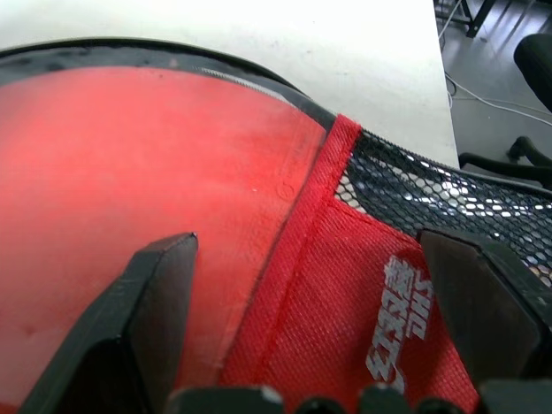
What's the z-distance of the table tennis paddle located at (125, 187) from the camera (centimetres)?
About 11.8 centimetres
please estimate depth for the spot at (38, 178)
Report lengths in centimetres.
About 11.4 centimetres
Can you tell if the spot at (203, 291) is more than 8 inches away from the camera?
No
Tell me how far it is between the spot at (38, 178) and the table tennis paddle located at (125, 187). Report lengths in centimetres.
About 2.8 centimetres
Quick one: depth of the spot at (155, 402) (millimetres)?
About 64 millimetres
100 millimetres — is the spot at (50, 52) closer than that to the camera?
No
